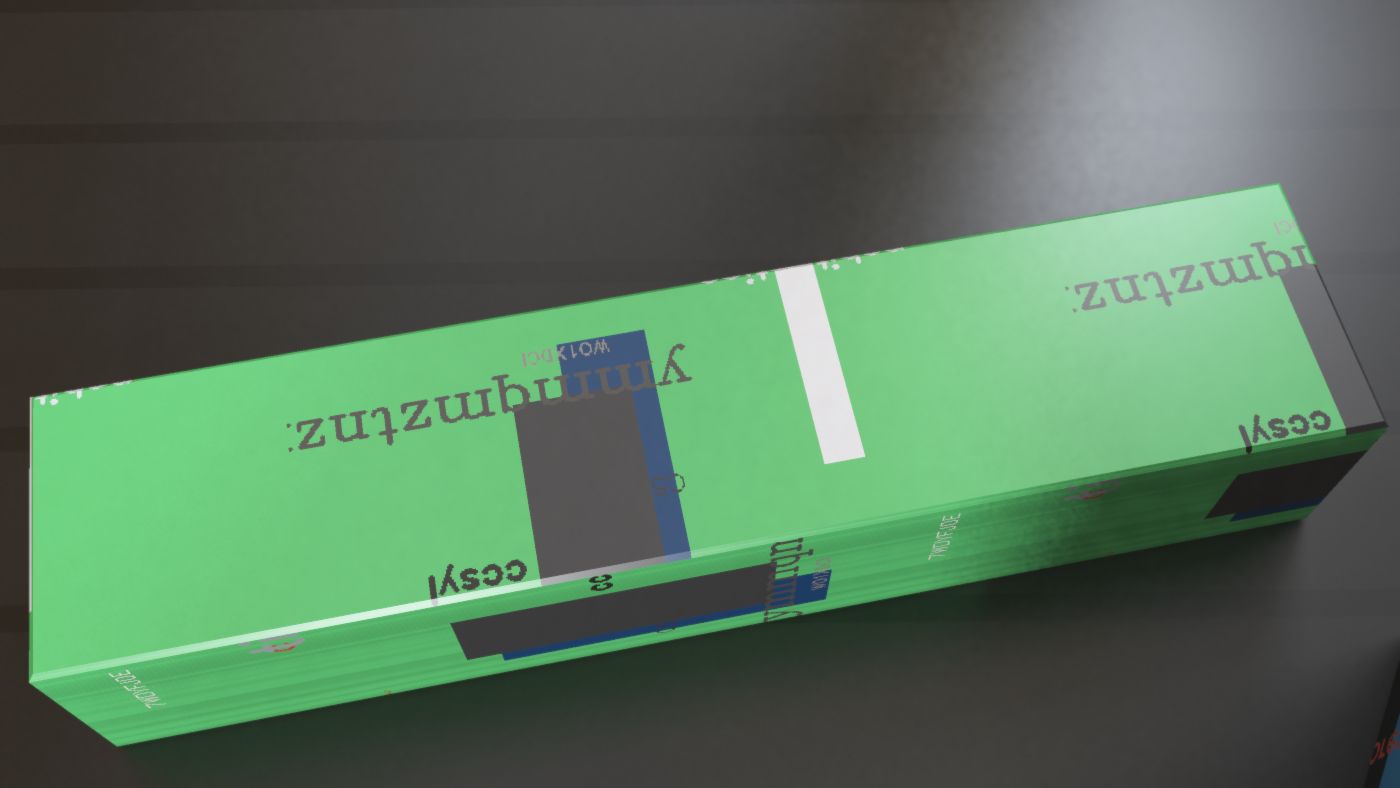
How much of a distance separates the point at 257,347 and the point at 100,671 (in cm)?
7.8

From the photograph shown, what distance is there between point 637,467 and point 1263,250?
4.07 inches

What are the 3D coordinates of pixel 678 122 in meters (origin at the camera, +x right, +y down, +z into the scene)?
(-0.004, -0.052, 0.294)

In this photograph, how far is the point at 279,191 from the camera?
0.29 metres

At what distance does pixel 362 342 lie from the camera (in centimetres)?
23.0

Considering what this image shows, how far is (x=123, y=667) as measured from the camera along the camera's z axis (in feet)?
0.69

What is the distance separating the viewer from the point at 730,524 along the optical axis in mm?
216

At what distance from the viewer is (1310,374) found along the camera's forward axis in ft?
0.74

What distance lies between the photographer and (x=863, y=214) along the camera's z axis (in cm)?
28.4

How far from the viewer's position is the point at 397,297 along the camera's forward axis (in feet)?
0.91

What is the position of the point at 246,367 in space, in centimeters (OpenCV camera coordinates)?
(-6.8, -0.4, 22.8)

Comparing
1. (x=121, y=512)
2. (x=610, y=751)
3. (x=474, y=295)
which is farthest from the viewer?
(x=474, y=295)

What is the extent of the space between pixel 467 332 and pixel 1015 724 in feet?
0.34

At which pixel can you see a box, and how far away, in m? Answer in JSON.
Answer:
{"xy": [680, 462], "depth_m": 0.221}

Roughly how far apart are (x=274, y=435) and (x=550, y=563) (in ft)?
0.15

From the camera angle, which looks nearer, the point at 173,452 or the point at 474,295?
the point at 173,452

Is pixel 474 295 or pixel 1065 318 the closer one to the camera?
pixel 1065 318

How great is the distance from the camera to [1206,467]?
22.4cm
